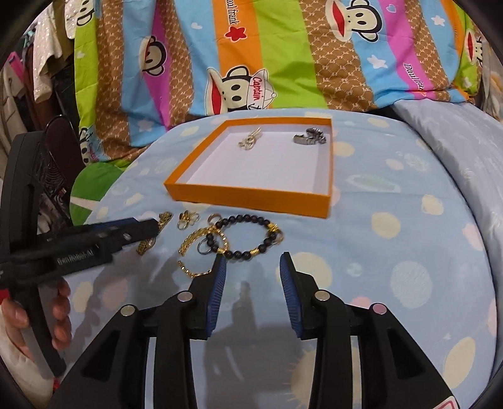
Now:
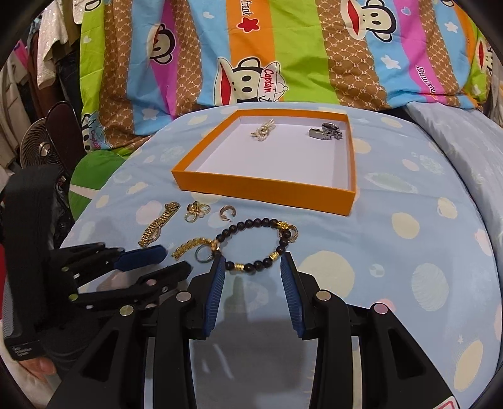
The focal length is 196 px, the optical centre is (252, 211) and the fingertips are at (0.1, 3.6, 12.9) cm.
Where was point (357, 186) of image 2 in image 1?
[337, 189]
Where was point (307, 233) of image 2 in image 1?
[289, 235]
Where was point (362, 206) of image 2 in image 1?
[341, 209]
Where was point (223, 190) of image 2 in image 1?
[211, 200]
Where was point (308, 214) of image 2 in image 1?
[288, 218]
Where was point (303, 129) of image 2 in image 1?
[288, 136]
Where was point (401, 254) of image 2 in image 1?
[380, 253]
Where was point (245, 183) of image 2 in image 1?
[231, 192]
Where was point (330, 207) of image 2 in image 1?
[309, 211]
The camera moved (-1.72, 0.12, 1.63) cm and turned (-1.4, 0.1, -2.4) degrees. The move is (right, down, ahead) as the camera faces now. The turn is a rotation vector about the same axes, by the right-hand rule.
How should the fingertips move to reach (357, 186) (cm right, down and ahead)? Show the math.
Match in image 1: (337, 189)
Lens distortion: too large to triangulate
Depth ≈ 20.0 cm
Right of the camera ≈ 12.0 cm
Down from the camera ≈ -2.9 cm
Offset = (right, down, depth) − fingertips = (12.0, -2.9, 20.0) − (0.1, 3.6, 12.9) = (11.9, -6.5, 7.1) cm
Is that point where the fingertips would close? no
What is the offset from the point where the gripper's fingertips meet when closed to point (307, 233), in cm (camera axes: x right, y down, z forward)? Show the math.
Match in image 1: (289, 235)
Lens distortion: too large to triangulate
Depth ≈ 17.2 cm
Right of the camera ≈ 5.0 cm
Down from the camera ≈ 2.0 cm
Offset = (right, down, depth) − fingertips = (5.0, 2.0, 17.2) − (0.1, 3.6, 12.9) = (4.9, -1.6, 4.3) cm
Is that point where the fingertips would close? no
